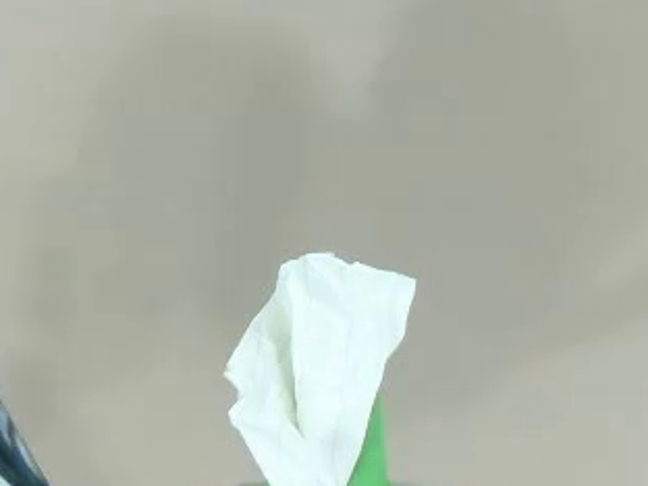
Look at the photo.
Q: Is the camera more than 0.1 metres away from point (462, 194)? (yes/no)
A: Yes.
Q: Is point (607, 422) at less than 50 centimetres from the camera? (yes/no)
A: Yes.
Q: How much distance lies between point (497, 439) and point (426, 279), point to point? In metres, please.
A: 0.092
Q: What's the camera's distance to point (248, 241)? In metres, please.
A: 0.332
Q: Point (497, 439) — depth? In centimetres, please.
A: 35.1
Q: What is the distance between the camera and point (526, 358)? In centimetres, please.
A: 33.3
